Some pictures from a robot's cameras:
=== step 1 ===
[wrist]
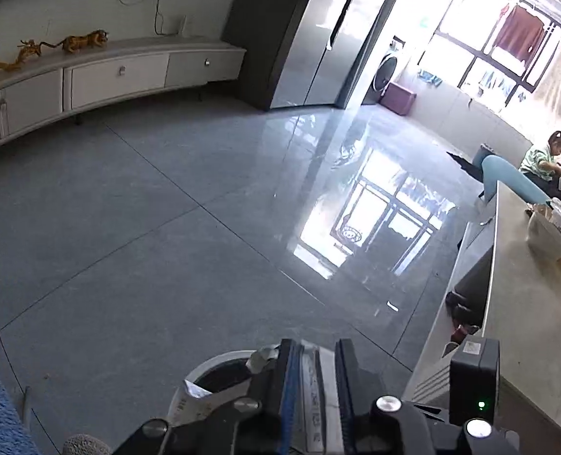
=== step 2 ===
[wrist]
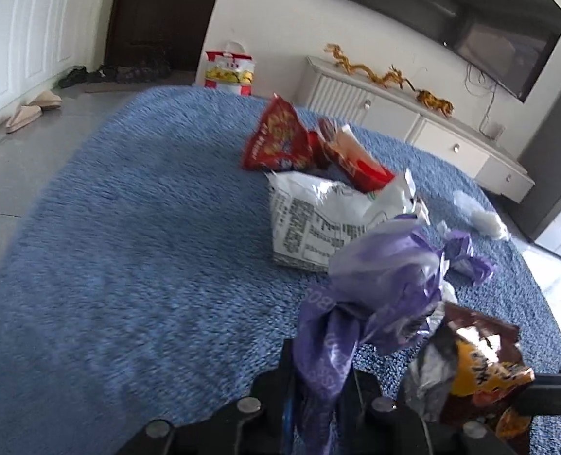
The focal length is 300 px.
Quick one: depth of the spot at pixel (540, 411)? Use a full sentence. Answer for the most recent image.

In camera coordinates, the spot at pixel (540, 411) has a depth of 0.09 m.

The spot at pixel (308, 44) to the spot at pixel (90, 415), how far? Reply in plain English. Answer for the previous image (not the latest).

Straight-line distance, the spot at pixel (308, 44) to the spot at pixel (90, 415): 2.02 m.

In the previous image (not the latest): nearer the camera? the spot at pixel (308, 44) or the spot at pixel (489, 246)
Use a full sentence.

Between the spot at pixel (308, 44) and the spot at pixel (489, 246), the one closer to the camera is the spot at pixel (489, 246).

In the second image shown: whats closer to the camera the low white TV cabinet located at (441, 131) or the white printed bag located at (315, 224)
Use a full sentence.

Between the low white TV cabinet located at (441, 131) and the white printed bag located at (315, 224), the one that comes first in depth is the white printed bag.

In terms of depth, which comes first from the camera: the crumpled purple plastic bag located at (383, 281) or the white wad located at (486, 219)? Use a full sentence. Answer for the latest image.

Out of the crumpled purple plastic bag located at (383, 281) and the white wad located at (486, 219), closest to the camera is the crumpled purple plastic bag.

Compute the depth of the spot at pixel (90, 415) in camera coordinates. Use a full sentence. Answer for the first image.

The spot at pixel (90, 415) lies at roughly 0.43 m from the camera.

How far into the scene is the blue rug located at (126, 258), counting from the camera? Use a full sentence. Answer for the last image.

The blue rug located at (126, 258) appears at a camera distance of 0.18 m.

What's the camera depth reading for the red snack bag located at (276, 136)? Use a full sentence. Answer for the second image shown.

The distance between the lens and the red snack bag located at (276, 136) is 0.28 m.

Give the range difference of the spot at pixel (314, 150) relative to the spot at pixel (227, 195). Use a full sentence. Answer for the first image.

The depth of the spot at pixel (314, 150) exceeds that of the spot at pixel (227, 195) by 0.51 m.

